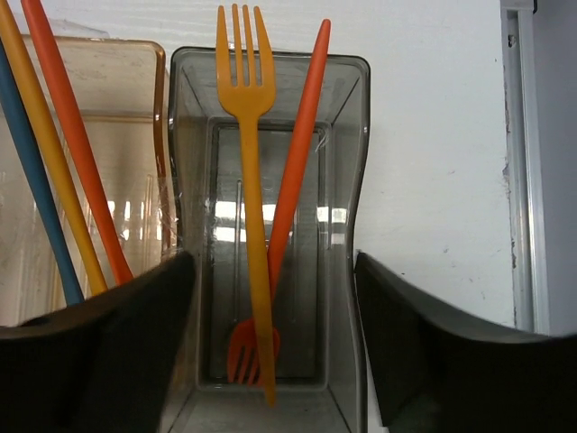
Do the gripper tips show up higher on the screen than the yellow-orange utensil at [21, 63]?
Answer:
no
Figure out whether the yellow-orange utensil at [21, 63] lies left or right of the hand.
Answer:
left
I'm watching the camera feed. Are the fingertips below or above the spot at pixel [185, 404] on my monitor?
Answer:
above
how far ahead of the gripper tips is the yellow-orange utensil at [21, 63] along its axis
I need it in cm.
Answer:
approximately 4.8 cm
